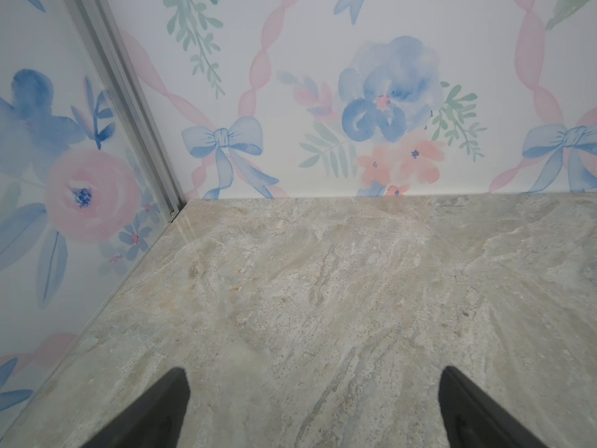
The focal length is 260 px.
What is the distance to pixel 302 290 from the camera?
31.4cm

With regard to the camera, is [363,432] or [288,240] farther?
[288,240]

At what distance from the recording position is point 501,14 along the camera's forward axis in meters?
0.328

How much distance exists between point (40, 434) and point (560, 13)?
701mm

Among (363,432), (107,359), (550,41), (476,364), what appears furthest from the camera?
(550,41)

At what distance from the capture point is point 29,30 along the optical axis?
1.026 ft

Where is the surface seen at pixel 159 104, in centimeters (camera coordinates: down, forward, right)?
(-18.1, 44.2, -22.6)

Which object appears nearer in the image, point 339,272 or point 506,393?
point 506,393

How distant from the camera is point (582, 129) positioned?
1.255 feet

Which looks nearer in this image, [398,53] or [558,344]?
[558,344]

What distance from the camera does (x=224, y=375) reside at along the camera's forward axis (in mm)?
248

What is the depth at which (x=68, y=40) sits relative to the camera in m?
0.354

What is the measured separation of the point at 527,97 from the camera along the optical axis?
1.216ft

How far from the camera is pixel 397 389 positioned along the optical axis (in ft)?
0.716

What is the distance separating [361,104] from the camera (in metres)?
0.406

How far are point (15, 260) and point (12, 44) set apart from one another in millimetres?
213

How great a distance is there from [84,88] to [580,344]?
2.088 feet

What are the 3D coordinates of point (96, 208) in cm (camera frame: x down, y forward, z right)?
(-2.1, 38.5, -28.5)

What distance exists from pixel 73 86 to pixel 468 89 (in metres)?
0.546

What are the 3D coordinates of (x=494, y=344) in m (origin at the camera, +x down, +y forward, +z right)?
(0.109, 0.236, 0.189)

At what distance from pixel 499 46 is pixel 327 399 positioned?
18.20 inches

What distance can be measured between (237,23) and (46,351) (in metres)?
0.453

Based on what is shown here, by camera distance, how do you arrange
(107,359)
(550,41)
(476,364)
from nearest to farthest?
(476,364) < (107,359) < (550,41)
